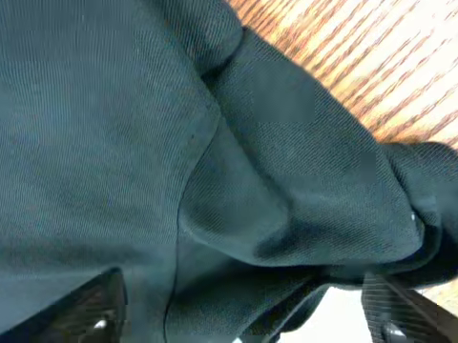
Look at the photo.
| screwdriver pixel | Not in this picture |
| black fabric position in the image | x=311, y=191 |
